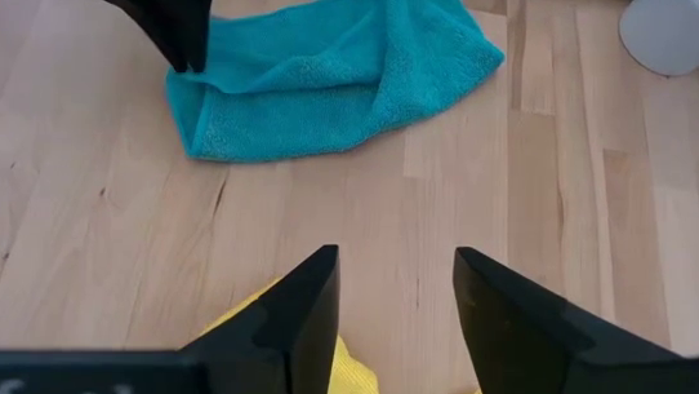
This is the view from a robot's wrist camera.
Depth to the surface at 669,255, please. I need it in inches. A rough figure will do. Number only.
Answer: 14
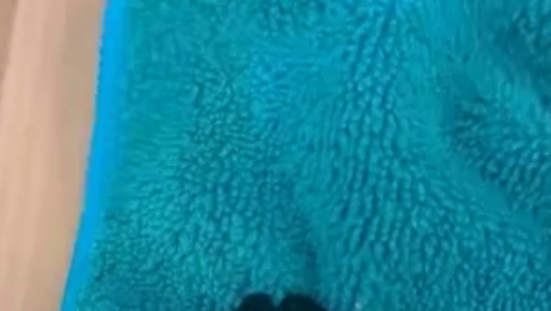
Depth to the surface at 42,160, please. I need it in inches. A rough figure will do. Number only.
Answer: 5
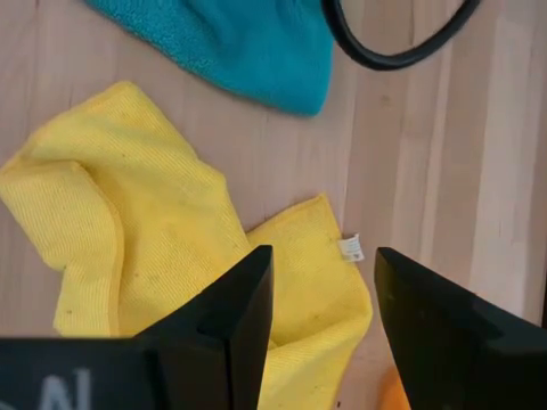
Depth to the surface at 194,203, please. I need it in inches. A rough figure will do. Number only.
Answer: 10
